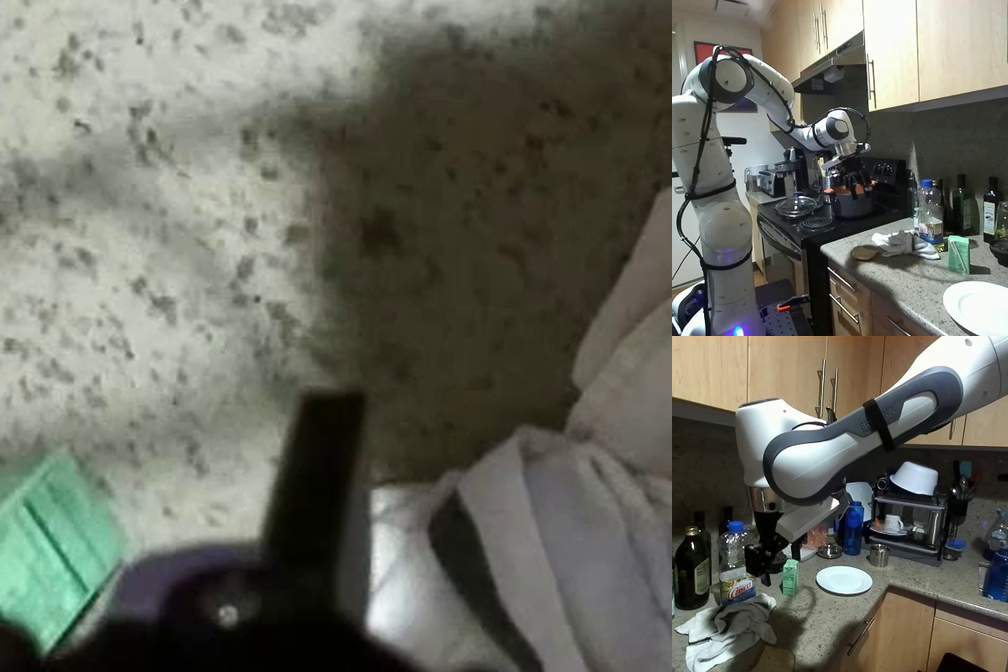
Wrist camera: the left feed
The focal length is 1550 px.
The spot at (628, 293) is at a depth of 40.2 cm.
Between the spot at (257, 0) and the spot at (9, 283), the one closer to the camera is the spot at (257, 0).
Looking through the camera, the spot at (252, 170) is about 44.0 cm away.
As far as I can tell, the spot at (602, 0) is 37.9 cm from the camera.
The camera sees the spot at (529, 558) at a depth of 40.9 cm.
A string stretched from the spot at (602, 0) to the spot at (628, 293) would measure 7.6 cm.
The spot at (640, 104) is at a depth of 38.7 cm.
